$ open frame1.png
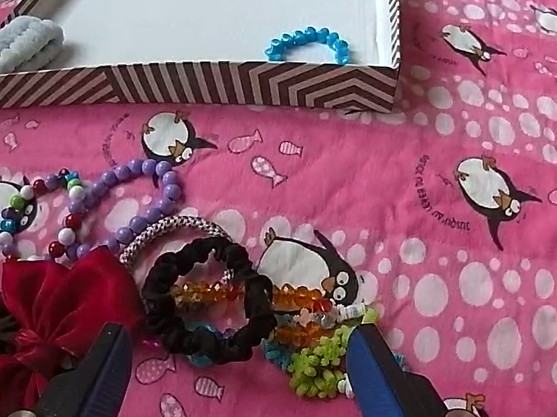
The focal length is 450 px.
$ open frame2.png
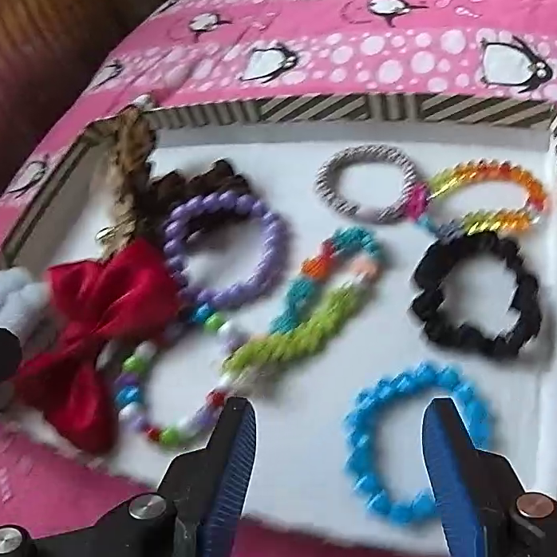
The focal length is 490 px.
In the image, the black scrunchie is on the right.
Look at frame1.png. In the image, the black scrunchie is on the left.
